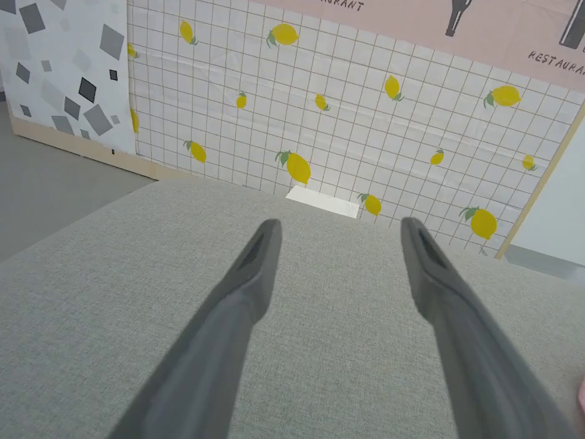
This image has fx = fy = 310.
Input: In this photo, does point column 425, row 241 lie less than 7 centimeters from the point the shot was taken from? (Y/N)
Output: N.
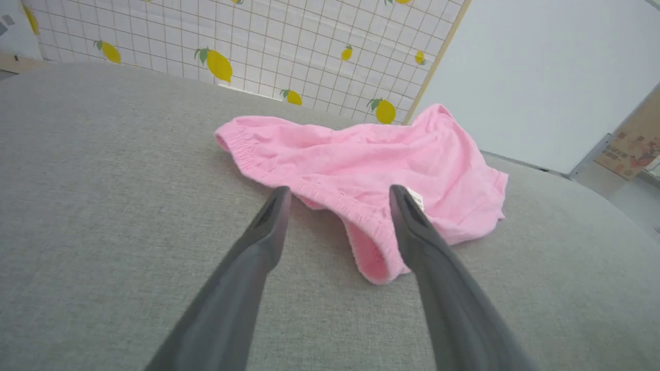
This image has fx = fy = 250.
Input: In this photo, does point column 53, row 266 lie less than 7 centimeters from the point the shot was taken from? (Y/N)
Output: N.
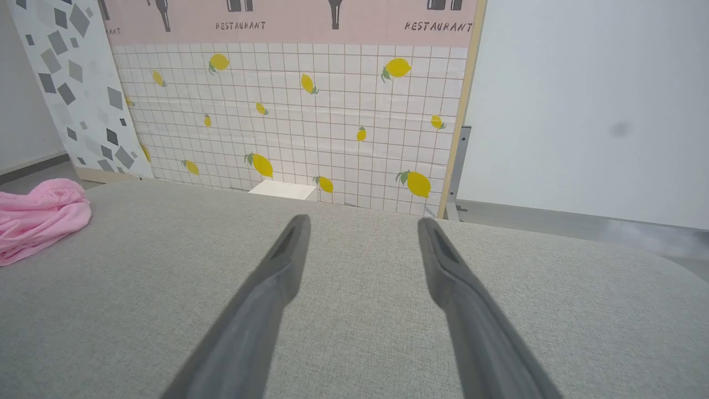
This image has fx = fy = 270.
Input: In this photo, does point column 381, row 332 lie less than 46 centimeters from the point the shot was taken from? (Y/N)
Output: Y.
